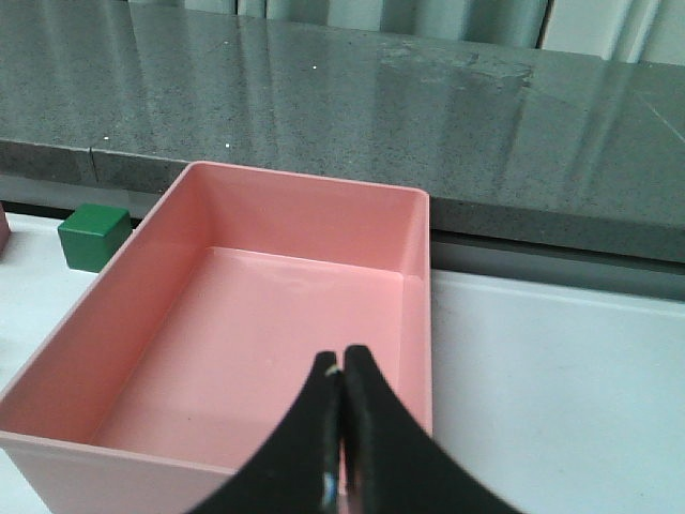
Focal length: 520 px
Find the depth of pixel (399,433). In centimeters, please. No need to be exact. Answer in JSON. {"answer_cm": 8}
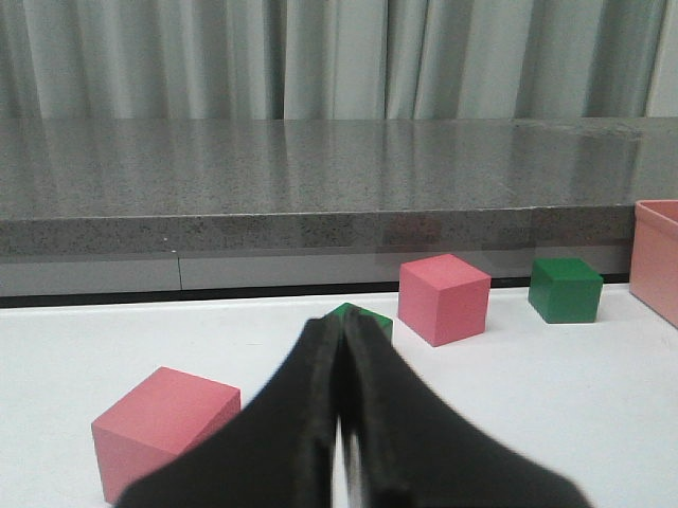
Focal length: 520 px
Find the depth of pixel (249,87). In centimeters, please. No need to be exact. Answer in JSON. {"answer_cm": 107}
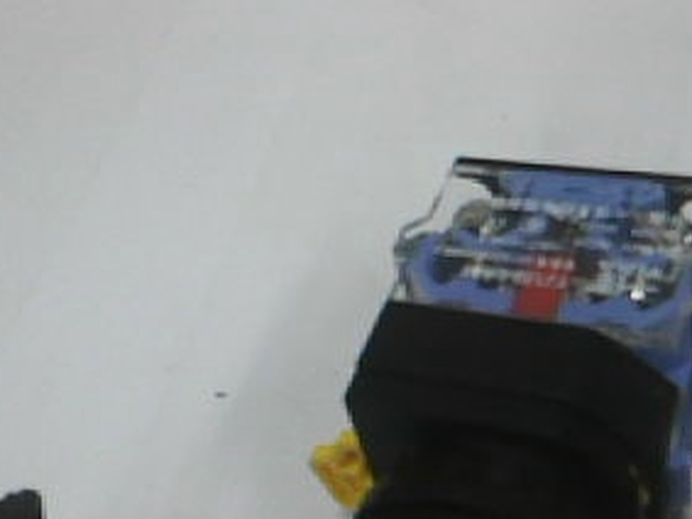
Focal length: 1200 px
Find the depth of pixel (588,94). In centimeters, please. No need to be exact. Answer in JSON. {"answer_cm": 19}
